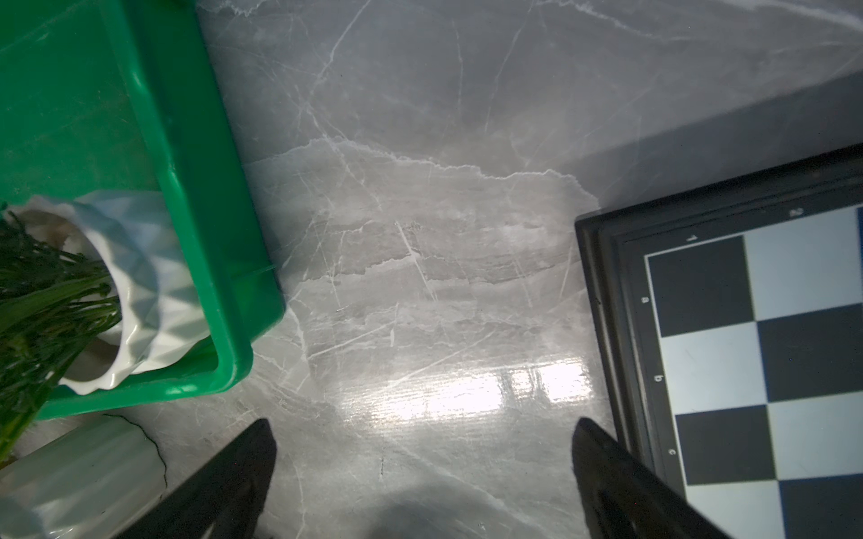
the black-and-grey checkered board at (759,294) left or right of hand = right
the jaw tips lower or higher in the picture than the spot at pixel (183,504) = higher
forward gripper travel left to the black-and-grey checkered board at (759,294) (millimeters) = 44
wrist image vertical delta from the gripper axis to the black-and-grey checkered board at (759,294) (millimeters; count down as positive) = -22
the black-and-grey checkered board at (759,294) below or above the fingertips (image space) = above
